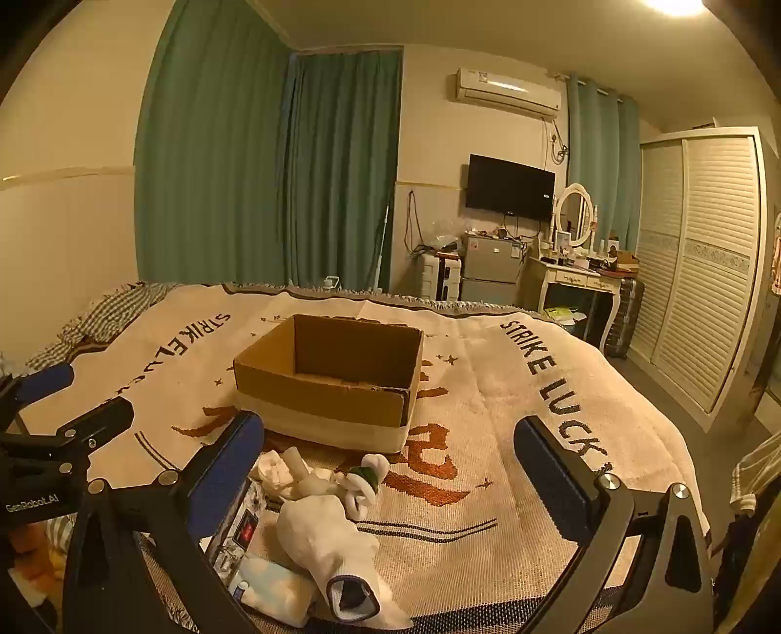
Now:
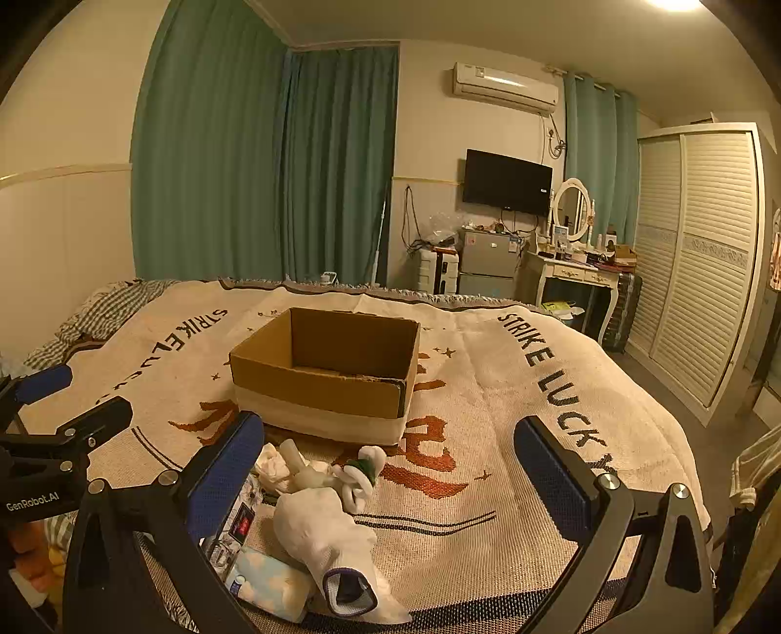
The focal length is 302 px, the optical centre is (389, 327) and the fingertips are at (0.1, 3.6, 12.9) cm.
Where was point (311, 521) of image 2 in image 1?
[315, 528]
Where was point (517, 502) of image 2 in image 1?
[517, 510]
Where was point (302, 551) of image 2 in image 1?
[306, 558]
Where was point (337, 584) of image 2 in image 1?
[340, 590]
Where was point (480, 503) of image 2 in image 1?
[481, 511]
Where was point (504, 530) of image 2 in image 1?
[505, 538]
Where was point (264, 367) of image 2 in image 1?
[267, 374]
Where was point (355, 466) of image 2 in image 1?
[358, 474]
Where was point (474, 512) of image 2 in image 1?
[475, 520]
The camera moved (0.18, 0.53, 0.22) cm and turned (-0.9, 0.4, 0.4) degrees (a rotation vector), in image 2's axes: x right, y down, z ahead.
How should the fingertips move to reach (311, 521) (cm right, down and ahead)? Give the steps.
Match in image 1: (315, 528)
Lens distortion: too large to triangulate
Estimated depth ≈ 19.9 cm
Right of the camera ≈ -6.3 cm
Down from the camera ≈ 15.6 cm
Offset = (right, down, depth) − fingertips = (-6.3, 15.6, 19.9) − (0.1, 3.6, 12.9) = (-6.4, 12.0, 7.0) cm
Would the fingertips close on that exact spot? no
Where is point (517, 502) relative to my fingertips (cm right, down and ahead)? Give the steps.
Match in image 1: (517, 510)
Lens distortion: too large to triangulate
Estimated depth ≈ 23.8 cm
Right of the camera ≈ 12.4 cm
Down from the camera ≈ 17.1 cm
Offset = (right, down, depth) − fingertips = (12.4, 17.1, 23.8) − (0.1, 3.6, 12.9) = (12.3, 13.5, 10.9) cm
Would the fingertips close on that exact spot? no
